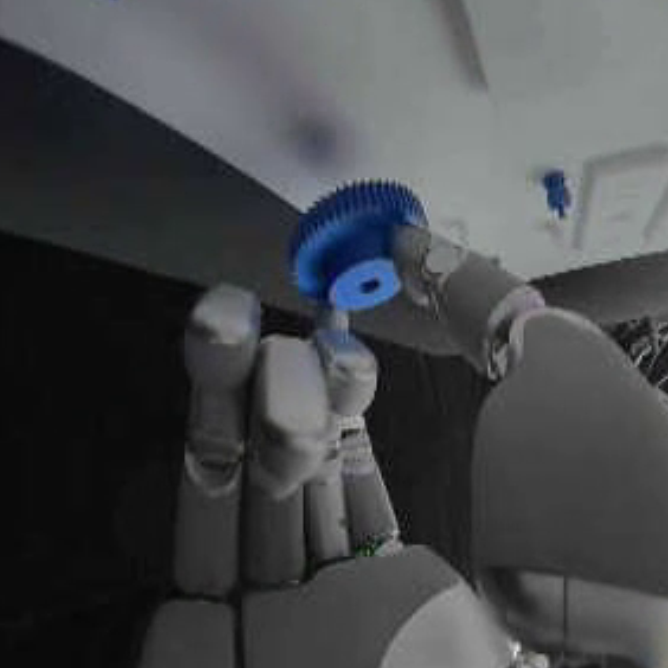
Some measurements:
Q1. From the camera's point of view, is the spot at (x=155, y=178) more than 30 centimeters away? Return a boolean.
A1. False

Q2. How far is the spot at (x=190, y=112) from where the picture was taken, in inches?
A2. About 4.6 inches from the camera.

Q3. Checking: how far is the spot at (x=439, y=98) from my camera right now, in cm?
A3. Roughly 11.4 centimeters.

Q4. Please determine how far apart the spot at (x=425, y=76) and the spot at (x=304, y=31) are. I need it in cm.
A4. Approximately 4.7 centimeters.

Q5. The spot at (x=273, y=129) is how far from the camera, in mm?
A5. 130 millimeters from the camera.

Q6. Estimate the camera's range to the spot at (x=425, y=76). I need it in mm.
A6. 105 millimeters.

